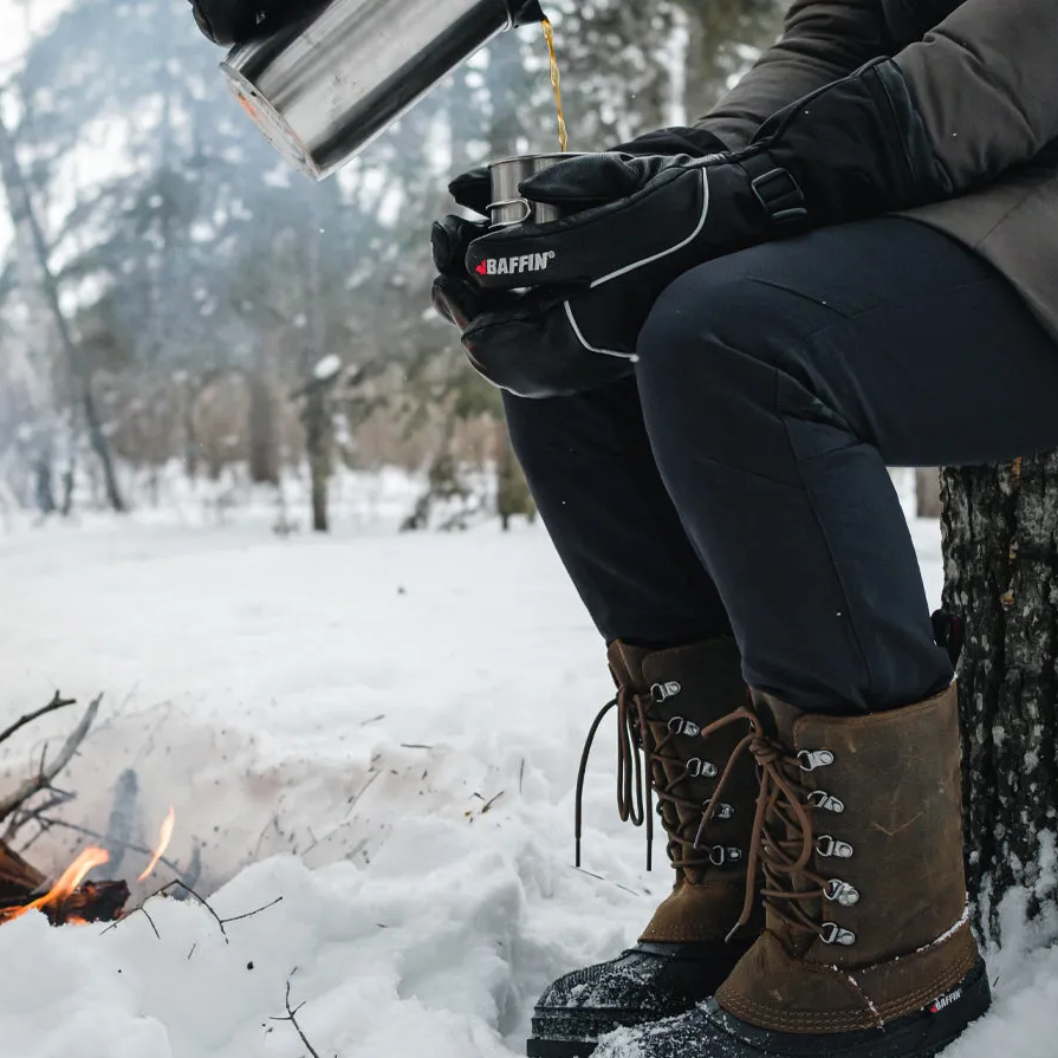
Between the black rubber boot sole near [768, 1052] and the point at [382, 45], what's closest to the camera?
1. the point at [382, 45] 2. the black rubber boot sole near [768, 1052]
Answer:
2
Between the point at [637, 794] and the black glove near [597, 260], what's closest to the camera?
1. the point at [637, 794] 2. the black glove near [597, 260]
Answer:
2
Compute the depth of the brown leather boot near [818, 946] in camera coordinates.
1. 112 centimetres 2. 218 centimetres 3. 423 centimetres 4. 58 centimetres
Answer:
1
